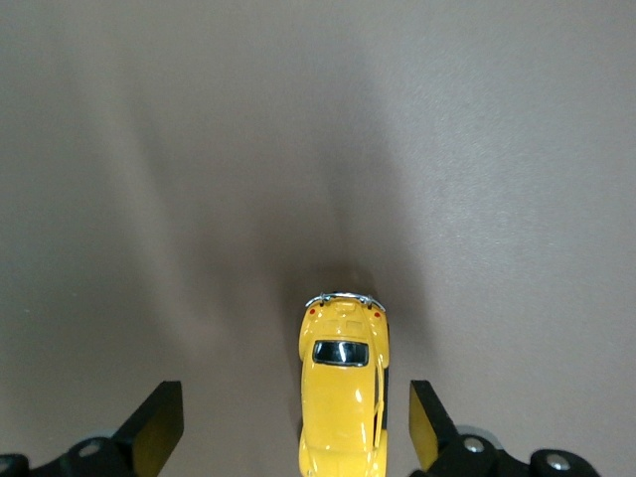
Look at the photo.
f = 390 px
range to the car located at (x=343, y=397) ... 18 cm
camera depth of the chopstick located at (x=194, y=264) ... not in view
